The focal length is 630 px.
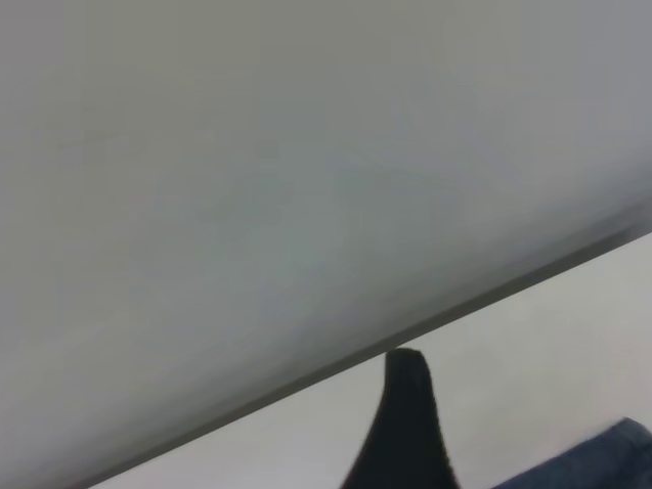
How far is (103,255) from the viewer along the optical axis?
36.0cm

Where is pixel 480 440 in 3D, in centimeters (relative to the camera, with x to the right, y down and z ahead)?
(10.2, 13.0, 41.5)

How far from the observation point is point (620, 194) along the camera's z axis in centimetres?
59.4

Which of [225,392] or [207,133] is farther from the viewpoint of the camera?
[225,392]

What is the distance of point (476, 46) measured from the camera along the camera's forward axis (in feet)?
1.255

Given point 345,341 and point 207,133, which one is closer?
point 207,133

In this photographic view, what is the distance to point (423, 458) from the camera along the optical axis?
0.087 meters

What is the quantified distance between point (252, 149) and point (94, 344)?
0.548ft

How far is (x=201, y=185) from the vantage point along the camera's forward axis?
35.7 cm

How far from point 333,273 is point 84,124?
22.3 cm

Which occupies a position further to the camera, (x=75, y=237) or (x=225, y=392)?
(x=225, y=392)

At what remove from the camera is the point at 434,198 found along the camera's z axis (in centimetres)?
46.8

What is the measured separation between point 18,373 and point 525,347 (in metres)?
0.348

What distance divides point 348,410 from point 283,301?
0.093 m

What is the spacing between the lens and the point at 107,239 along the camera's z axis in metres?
0.354

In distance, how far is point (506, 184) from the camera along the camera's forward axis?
499mm

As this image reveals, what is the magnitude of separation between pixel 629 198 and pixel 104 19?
0.514 metres

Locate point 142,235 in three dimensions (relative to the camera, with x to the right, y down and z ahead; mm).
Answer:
(-105, -5, 363)

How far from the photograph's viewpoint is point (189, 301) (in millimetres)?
419

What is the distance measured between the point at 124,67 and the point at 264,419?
0.248 m

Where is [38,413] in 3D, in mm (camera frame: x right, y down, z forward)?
(-192, 114, 425)
